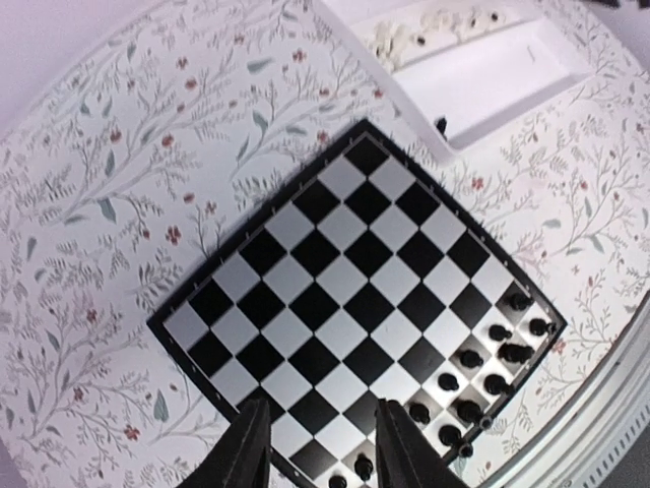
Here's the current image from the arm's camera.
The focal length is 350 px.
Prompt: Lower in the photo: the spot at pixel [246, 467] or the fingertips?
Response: The spot at pixel [246, 467]

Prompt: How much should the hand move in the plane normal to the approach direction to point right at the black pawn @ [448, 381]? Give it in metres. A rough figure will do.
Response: 0.11 m right and 0.13 m down

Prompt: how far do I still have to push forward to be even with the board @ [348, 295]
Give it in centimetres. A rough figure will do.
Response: Around 17 cm

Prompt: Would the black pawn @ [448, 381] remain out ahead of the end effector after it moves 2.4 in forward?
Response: Yes

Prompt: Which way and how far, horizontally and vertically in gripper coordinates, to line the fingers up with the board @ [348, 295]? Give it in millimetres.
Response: 21 mm right and 75 mm down

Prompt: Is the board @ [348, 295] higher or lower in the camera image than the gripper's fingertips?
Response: Higher

